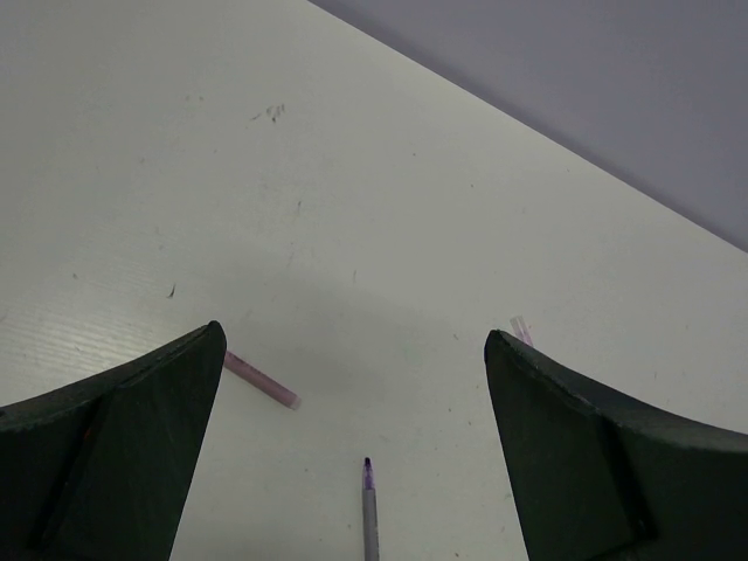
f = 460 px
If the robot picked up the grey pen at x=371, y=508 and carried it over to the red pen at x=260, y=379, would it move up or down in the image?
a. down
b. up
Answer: b.
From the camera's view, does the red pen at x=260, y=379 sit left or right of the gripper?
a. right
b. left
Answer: b.
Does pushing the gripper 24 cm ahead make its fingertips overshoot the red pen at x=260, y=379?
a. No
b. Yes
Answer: b.
